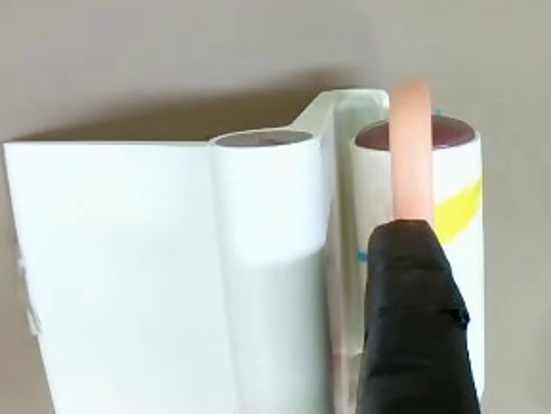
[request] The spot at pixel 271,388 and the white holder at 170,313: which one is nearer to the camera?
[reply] spot at pixel 271,388
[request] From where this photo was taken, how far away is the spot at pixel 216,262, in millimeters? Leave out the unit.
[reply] 180
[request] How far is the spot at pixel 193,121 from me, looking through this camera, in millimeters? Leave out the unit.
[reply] 240
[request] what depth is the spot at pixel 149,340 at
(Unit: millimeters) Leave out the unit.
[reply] 199
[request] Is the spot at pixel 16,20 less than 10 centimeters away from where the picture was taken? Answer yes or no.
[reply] No.
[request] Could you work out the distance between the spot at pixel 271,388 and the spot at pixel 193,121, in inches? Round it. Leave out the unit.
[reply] 4
